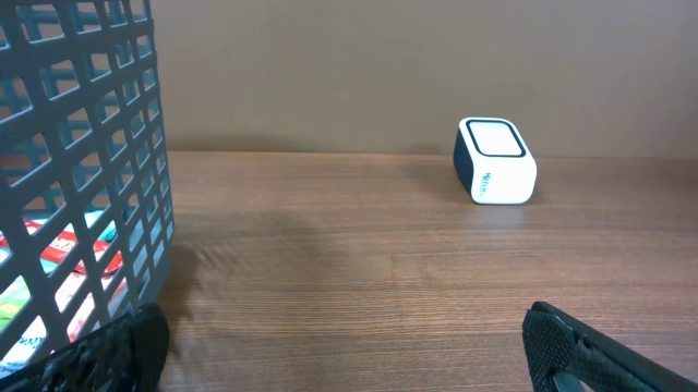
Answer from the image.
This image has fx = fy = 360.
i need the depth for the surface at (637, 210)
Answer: 0.50 metres
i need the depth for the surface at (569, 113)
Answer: 0.62 metres
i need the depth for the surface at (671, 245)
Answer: 0.43 metres
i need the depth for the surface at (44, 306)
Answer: 0.15 metres
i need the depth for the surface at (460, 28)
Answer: 0.54 metres
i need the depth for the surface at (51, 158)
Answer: 0.15 metres
